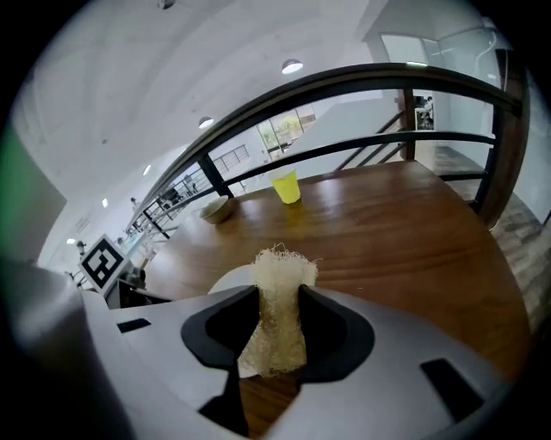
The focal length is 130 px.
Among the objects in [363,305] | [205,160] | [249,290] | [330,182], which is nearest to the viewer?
[363,305]

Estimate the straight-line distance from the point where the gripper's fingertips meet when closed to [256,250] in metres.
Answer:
0.140

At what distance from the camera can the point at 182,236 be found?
464mm

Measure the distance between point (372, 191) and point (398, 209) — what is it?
0.073 meters

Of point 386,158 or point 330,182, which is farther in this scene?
point 386,158

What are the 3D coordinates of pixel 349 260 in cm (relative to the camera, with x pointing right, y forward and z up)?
(9.7, 15.7, -5.3)

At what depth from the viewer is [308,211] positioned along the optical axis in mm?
268

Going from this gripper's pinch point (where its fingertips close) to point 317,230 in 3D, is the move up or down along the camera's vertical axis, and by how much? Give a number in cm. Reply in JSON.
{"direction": "up", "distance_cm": 3.7}

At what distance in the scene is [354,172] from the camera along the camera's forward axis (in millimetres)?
317

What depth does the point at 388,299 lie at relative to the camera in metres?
0.102

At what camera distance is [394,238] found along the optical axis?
14.8 cm

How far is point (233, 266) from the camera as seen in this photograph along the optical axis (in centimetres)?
23.3

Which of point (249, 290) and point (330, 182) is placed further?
point (330, 182)

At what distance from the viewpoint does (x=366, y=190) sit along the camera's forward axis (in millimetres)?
245

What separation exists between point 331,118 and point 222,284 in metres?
1.982

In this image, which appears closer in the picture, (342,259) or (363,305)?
(363,305)

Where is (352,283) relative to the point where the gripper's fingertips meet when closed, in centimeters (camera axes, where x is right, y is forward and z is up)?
(9.7, 2.9, -2.1)

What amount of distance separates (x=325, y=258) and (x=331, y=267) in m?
0.017

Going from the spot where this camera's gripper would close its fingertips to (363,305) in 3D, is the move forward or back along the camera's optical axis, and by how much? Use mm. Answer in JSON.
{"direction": "back", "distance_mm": 50}

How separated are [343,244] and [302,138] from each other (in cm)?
186.3

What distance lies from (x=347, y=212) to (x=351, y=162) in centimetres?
191.3

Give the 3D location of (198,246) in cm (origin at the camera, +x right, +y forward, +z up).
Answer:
(-23.5, 34.8, -7.4)

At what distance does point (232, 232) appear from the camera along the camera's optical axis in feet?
1.069

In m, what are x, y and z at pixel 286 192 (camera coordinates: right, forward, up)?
(0.020, 0.295, 0.068)

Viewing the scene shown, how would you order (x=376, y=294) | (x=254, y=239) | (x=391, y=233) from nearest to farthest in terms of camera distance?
(x=376, y=294), (x=391, y=233), (x=254, y=239)

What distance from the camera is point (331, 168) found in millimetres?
1789

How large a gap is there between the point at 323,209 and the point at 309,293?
20.3 cm
